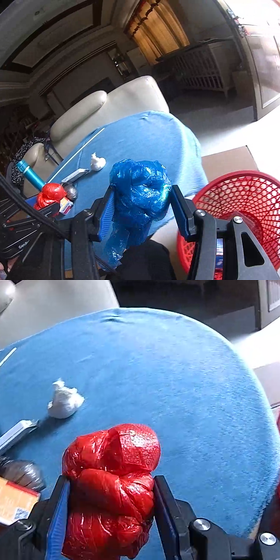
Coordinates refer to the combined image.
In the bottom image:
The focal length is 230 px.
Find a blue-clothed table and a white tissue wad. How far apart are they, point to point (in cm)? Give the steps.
Blue-clothed table: pixel (166, 375), depth: about 33.3 cm
White tissue wad: pixel (64, 399), depth: about 33.3 cm
Gap in the image plane: about 15.6 cm
Depth gap = 33.3 - 33.3 = 0.0 cm
Straight-line distance = sqrt(gap in the image plane^2 + depth gap^2) = sqrt(15.6^2 + 0.0^2) = 15.6 cm
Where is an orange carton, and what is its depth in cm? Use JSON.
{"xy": [0, 495], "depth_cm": 22.2}
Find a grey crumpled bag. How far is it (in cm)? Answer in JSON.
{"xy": [19, 471], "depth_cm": 26.0}
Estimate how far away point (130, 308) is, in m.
0.547
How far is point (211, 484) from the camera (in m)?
0.209
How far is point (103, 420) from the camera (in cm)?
32.3
